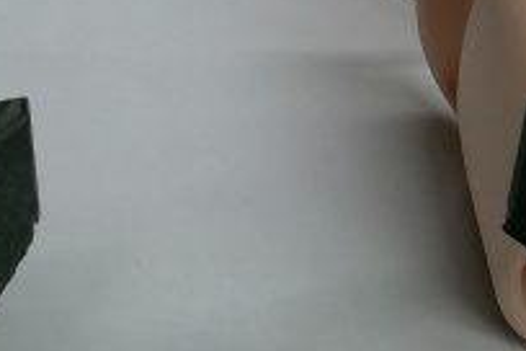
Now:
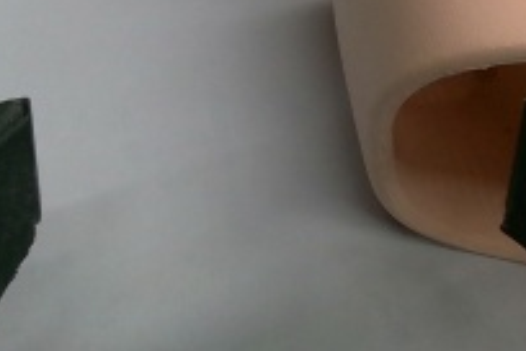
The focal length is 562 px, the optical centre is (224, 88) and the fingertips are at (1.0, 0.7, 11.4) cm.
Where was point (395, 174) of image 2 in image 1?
[525, 287]
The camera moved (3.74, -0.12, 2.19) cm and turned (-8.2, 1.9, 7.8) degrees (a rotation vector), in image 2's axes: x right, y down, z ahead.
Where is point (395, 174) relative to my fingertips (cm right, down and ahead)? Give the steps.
Match in image 1: (525, 287)
Lens distortion: small
With the camera's turn undone = (525, 287) rotated by (8.2, -1.9, -7.8) degrees = (509, 159)
Disparity in x = 509 − 395 = 114 px
Pixels from centre = 509 − 224 = 285 px
Depth = (focal length × move right − pixels from centre × move ahead) / disparity = (562 × 3.74 − 285 × 2.19) / 114 = (2101.88 − 624.15) / 114 = 1477.73 / 114 = 13.0 cm
Right of the camera = (x − centre x) × depth / focal length = (395 − 224) × 13.0 / 562 = 4.0 cm
Down from the camera = (y − centre y) × depth / focal length = (174 − 88) × 13.0 / 562 = 2.0 cm
From the fingertips = (right, down, depth) − fingertips = (4.0, 2.0, 13.0) − (1.0, 0.7, 11.4) = (3.0, 1.3, 1.6) cm
Between the fingers? maybe
